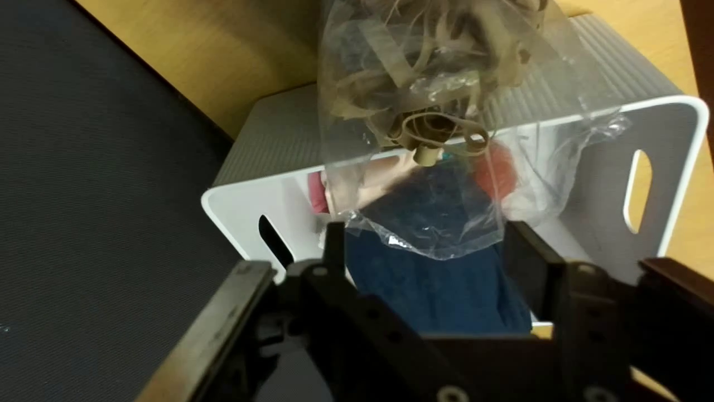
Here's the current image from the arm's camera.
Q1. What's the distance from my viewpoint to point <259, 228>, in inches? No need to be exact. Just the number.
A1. 18

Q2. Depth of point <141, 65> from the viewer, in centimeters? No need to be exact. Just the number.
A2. 46

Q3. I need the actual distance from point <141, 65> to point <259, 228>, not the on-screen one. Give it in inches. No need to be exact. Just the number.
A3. 9

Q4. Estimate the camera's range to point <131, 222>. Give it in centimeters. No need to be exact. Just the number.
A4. 41

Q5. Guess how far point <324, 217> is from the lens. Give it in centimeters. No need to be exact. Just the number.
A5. 58

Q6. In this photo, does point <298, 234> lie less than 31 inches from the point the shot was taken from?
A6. Yep

